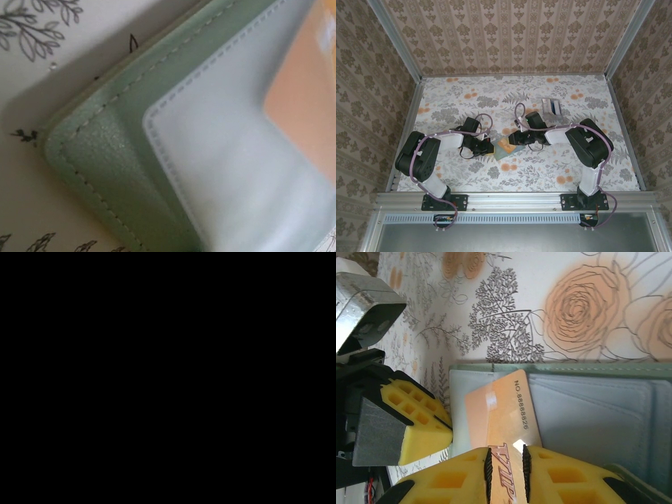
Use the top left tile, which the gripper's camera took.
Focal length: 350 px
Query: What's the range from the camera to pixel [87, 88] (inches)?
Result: That's 2.5 in.
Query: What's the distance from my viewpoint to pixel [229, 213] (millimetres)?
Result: About 90 mm from the camera.
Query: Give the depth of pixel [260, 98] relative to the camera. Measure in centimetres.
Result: Pixel [260, 98] sits about 8.4 cm away.
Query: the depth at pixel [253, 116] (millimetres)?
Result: Estimated at 84 mm.
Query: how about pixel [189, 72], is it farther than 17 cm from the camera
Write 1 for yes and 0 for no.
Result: 0
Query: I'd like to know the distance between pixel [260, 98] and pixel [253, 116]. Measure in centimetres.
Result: Looks like 0.5 cm.
